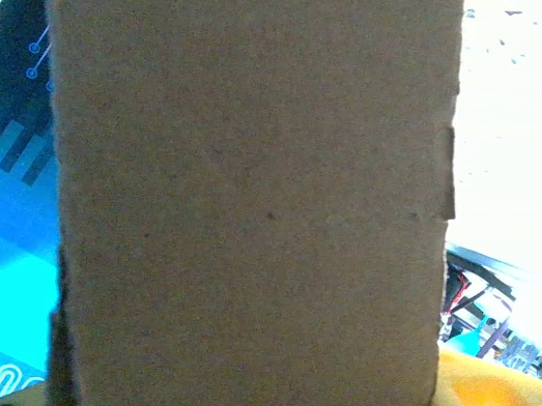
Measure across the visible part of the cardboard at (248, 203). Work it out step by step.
Physical span: about 5.3 cm
Edge pixels: (60, 203), (452, 203)
Span in pixels = 452 - 60 = 392 px
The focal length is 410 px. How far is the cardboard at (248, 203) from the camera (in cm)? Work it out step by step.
Depth = focal length * physical span / span in pixels = 410 * 5.3 / 392 = 5.5 cm
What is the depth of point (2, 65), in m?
0.682
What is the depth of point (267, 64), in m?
0.052
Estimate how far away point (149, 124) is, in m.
0.050
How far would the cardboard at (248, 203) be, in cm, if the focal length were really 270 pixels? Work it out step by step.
Depth = focal length * physical span / span in pixels = 270 * 5.3 / 392 = 3.7 cm
